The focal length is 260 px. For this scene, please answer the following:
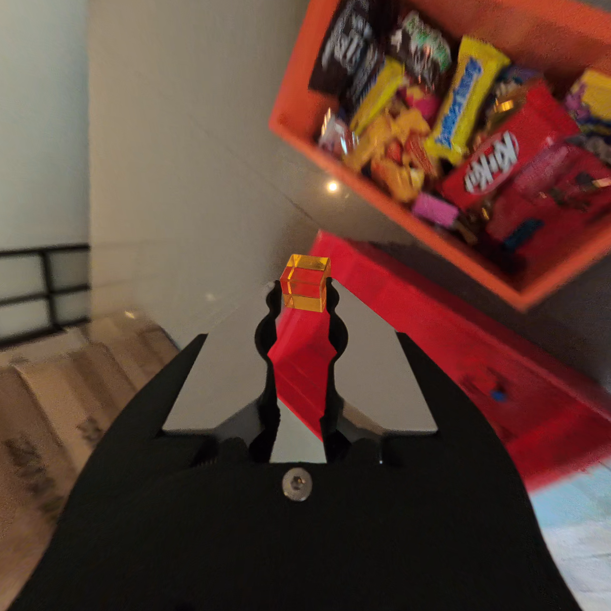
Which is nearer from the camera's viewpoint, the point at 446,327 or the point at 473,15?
the point at 473,15

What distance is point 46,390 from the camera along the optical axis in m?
0.463

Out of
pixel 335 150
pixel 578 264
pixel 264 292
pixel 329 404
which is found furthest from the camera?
pixel 335 150

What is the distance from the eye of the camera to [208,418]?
0.066 meters

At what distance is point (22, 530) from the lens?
348mm

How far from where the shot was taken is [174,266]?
56.1 cm

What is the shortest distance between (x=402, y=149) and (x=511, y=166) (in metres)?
0.091

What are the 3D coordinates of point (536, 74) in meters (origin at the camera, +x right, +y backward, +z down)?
(0.156, -0.173, -0.155)

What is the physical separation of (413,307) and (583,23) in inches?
8.92

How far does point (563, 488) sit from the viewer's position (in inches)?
10.68

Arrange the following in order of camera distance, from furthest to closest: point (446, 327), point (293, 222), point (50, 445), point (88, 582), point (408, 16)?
point (50, 445) → point (293, 222) → point (446, 327) → point (408, 16) → point (88, 582)

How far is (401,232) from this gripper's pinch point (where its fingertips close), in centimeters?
18.8

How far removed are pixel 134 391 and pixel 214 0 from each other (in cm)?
65.6

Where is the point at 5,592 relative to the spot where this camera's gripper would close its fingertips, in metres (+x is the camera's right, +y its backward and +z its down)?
(-0.363, -0.157, 0.361)

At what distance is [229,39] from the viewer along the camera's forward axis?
339 millimetres

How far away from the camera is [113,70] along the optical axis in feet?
1.602

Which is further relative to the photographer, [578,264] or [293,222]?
[293,222]

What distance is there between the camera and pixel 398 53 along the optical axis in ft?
0.642

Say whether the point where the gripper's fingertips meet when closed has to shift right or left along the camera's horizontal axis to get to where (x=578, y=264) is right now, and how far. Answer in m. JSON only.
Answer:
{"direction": "right", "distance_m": 0.158}

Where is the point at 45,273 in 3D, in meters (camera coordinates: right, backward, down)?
(-2.083, -2.058, -0.257)

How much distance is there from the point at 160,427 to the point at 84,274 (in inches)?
117.53

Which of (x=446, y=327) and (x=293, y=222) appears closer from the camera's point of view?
(x=446, y=327)

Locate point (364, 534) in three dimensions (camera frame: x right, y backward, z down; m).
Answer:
(0.010, -0.044, 0.039)

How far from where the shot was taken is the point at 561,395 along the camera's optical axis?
249 mm

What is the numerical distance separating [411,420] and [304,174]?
0.336 metres

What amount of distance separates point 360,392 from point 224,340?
1.96 inches

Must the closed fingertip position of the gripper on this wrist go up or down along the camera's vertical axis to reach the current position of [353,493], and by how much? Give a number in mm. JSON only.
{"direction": "down", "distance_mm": 50}
